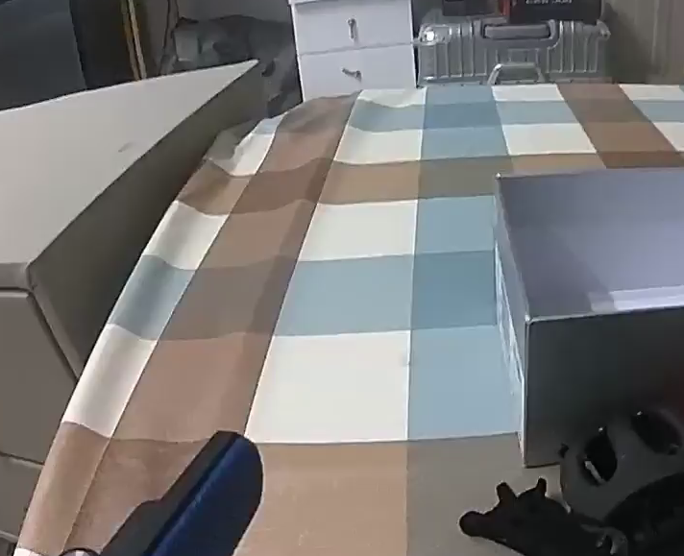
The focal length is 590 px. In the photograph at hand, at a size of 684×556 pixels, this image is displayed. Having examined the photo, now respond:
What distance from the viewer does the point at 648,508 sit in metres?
0.136

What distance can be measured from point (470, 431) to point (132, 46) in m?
2.033

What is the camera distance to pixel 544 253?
246 mm

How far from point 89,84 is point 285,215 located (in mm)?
1638

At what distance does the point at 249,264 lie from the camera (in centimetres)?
32.8

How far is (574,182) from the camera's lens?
23.0 cm

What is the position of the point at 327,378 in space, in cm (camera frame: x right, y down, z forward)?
(-0.7, 4.1, 24.2)

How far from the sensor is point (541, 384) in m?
0.168

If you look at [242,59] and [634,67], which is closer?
[634,67]

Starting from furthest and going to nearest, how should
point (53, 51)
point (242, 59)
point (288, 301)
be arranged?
1. point (242, 59)
2. point (53, 51)
3. point (288, 301)

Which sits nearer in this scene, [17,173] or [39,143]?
[17,173]

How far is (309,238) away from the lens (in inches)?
13.37

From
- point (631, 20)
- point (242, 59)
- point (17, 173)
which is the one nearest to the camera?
point (17, 173)

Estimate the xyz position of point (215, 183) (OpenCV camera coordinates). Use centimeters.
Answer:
(-9.4, -6.6, 42.1)

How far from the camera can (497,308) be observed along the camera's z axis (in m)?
0.258

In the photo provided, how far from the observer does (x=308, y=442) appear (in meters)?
0.215

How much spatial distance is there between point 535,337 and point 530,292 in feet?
0.321

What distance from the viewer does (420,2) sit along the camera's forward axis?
154.8 cm

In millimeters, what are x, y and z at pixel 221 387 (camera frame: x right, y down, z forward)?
(-53, 46, 249)

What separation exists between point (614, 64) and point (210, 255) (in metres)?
1.458

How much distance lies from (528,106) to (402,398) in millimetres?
354

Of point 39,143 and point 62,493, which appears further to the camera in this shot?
point 39,143

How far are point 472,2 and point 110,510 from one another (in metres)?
1.442
